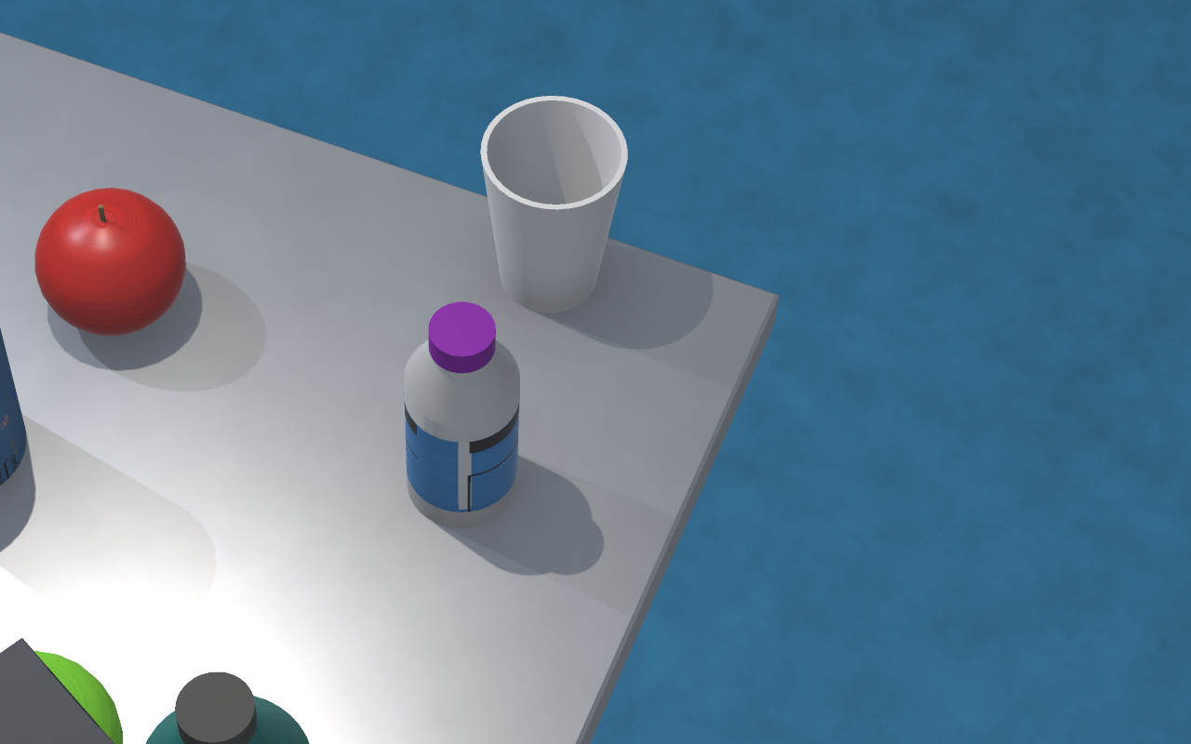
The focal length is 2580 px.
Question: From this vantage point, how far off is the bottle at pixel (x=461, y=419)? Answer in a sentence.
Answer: Seen from the camera, the bottle at pixel (x=461, y=419) lies at a depth of 1.16 m.

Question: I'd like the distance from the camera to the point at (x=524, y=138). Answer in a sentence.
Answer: Along the camera's viewing axis, the point at (x=524, y=138) is 1.28 m out.

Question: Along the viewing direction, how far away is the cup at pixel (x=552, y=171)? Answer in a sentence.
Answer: In this image, the depth of the cup at pixel (x=552, y=171) is roughly 1.30 m.

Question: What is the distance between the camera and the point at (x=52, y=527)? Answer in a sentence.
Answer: From the lens, the point at (x=52, y=527) is about 1.23 m away.

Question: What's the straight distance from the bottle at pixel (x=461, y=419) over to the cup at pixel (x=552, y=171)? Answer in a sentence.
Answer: In the real scene, the bottle at pixel (x=461, y=419) and the cup at pixel (x=552, y=171) are separated by 0.19 m, point to point.

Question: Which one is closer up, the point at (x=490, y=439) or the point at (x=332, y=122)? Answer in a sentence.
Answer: Depth-wise, of the point at (x=490, y=439) and the point at (x=332, y=122), the nearer is the point at (x=490, y=439).

